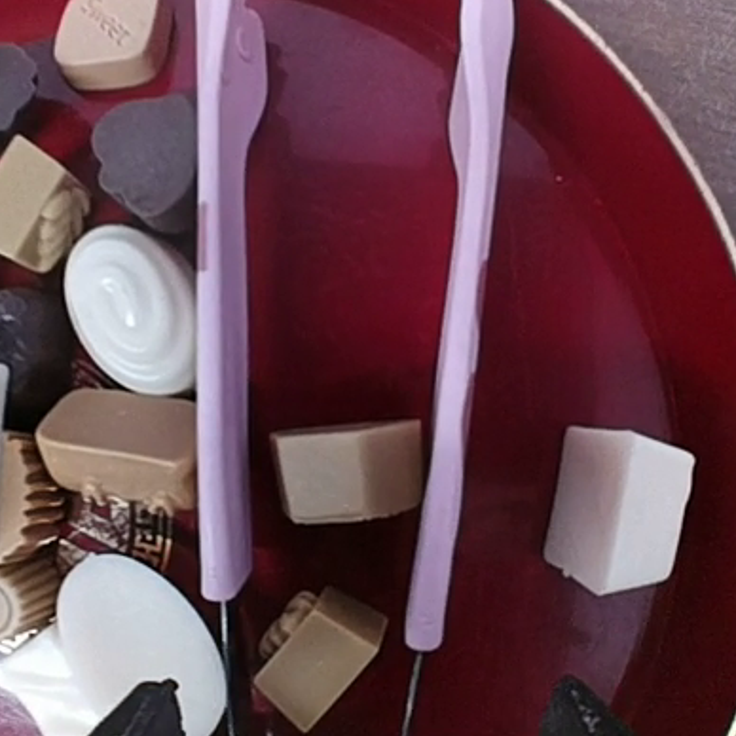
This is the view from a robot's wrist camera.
Should a planner that only sees the left half of the picture be able to grasp the red plate located at column 623, row 319?

No

Suppose the cream cube located at column 626, row 480 stays put and the gripper edges right from the camera's view. Does the gap between them shrink?

Yes

